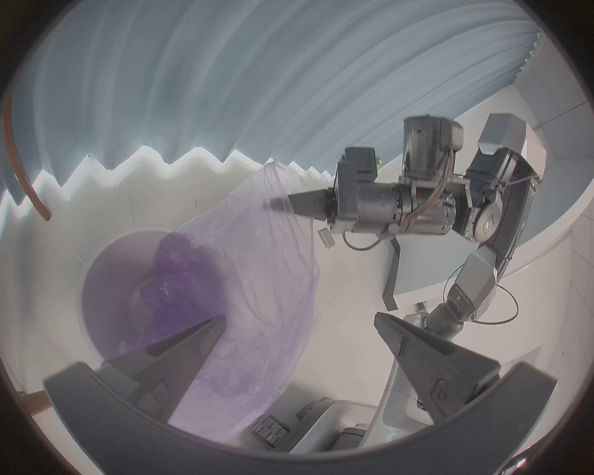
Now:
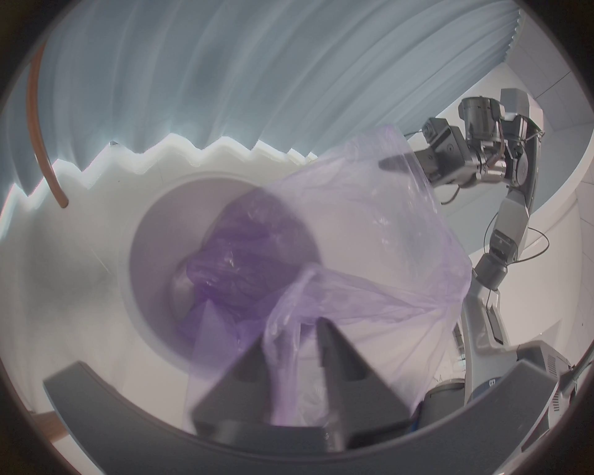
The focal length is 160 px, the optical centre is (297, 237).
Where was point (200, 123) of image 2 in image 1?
[167, 138]
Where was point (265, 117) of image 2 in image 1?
[238, 130]
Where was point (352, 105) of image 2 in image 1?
[337, 117]
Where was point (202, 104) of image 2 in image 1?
[168, 120]
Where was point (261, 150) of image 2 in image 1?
[237, 160]
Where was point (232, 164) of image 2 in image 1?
[202, 177]
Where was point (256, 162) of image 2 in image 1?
[230, 173]
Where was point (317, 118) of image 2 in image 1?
[297, 129]
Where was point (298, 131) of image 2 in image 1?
[277, 141]
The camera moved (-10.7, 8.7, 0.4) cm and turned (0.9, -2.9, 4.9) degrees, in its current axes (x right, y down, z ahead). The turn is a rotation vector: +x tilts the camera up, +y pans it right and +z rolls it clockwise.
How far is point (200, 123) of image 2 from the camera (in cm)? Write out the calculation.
Match in image 1: (167, 138)
Lens distortion: too large to triangulate
Estimated depth: about 37.8 cm
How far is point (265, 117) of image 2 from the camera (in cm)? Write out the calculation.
Match in image 1: (238, 130)
Lens distortion: too large to triangulate
Estimated depth: about 52.1 cm
